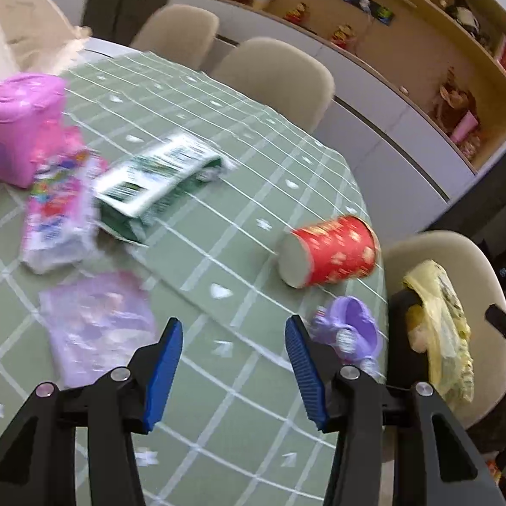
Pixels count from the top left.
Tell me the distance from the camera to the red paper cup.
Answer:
21.6 cm.
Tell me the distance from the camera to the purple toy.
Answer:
17.9 cm.
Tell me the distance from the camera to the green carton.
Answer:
21.0 cm.
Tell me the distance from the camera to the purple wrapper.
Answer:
16.5 cm.
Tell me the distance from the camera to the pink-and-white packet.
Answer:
16.4 cm.
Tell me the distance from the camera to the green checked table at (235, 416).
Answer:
16.7 cm.
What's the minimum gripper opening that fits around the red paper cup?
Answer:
5.8 cm.
